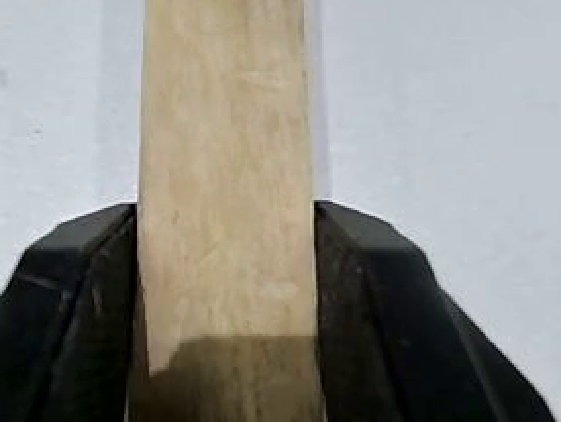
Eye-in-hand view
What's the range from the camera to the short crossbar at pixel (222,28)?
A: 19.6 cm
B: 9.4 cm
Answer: B
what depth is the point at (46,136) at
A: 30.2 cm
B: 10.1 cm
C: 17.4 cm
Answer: B
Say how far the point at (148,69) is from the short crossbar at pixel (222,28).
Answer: 1.4 cm
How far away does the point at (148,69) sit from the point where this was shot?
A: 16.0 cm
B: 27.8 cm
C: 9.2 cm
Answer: C
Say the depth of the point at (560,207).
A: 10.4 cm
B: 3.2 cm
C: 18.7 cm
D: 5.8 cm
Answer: A
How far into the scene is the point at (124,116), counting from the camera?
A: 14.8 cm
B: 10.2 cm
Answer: B
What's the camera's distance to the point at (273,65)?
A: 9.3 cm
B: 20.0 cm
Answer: A
